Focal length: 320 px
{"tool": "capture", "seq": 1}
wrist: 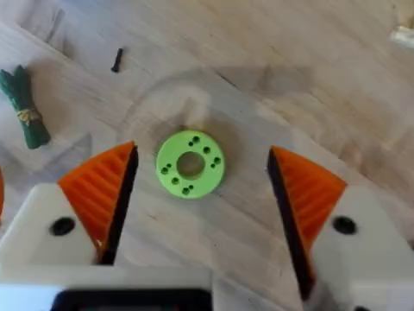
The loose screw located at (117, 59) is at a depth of 0.392 metres.
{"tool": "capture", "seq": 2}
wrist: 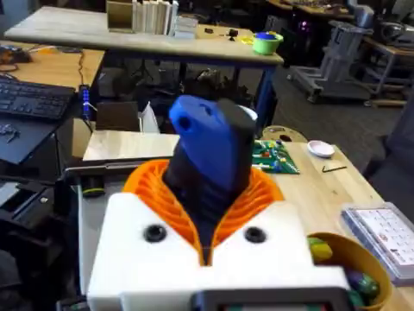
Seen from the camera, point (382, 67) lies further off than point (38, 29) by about 1.995 metres.
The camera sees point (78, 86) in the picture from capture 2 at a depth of 1.304 metres.
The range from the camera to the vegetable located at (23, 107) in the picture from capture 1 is 0.379 metres.
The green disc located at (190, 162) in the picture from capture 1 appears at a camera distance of 0.418 metres.
